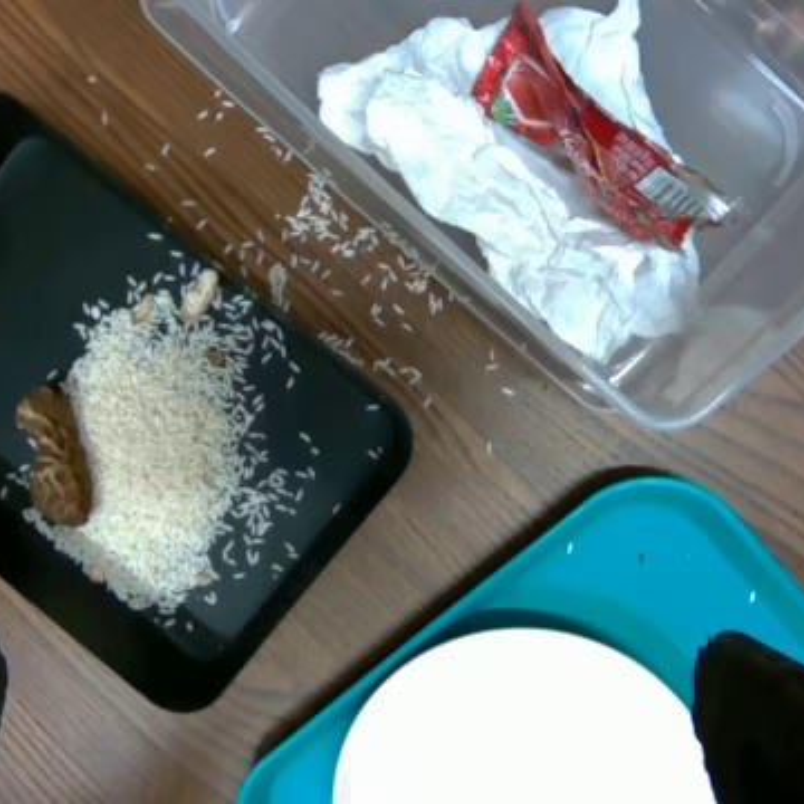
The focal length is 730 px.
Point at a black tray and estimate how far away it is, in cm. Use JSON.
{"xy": [10, 242], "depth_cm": 37.5}
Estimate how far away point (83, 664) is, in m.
0.387
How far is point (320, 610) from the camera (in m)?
0.374
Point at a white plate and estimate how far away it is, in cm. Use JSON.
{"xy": [521, 715], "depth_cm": 36.1}
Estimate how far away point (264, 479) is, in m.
0.371
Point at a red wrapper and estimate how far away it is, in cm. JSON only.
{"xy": [651, 193], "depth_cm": 30.0}
